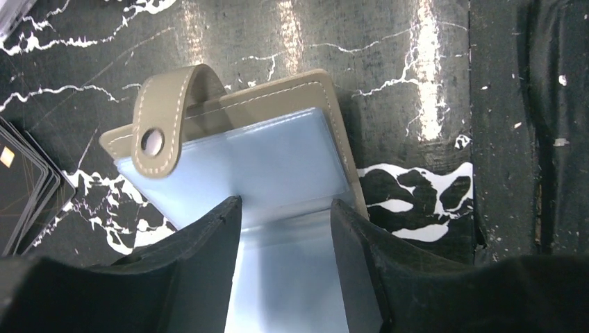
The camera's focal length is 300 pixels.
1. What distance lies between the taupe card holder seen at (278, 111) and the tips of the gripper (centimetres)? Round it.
5 cm
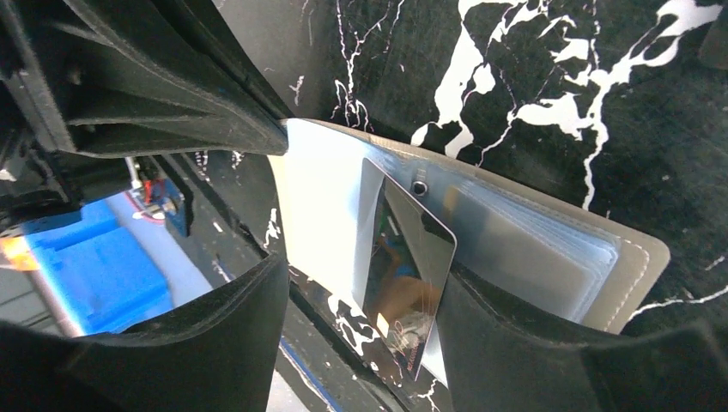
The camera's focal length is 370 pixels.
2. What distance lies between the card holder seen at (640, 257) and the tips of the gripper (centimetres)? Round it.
9 cm
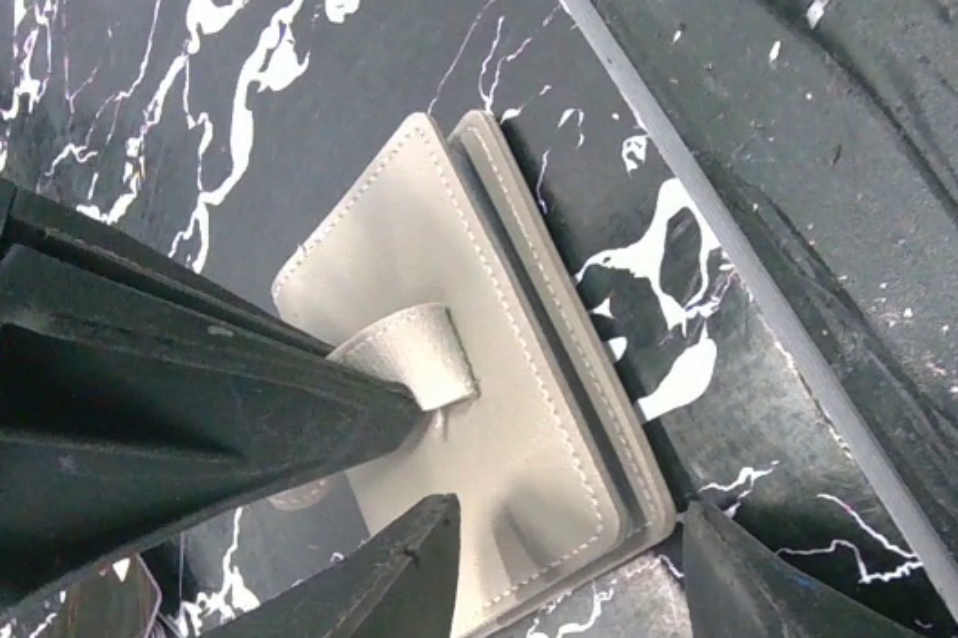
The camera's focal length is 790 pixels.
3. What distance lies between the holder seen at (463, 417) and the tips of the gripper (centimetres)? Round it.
4 cm
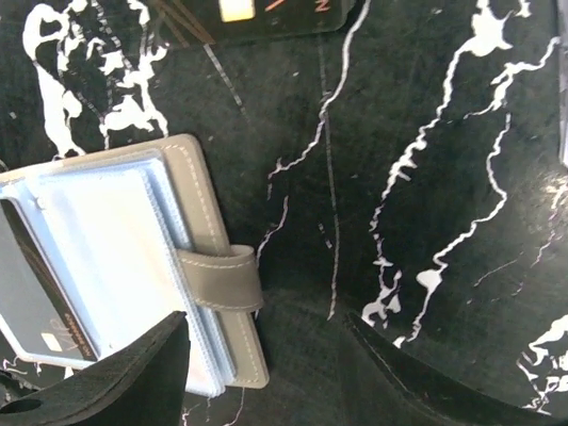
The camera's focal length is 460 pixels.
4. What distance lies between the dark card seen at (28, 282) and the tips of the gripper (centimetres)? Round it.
12 cm
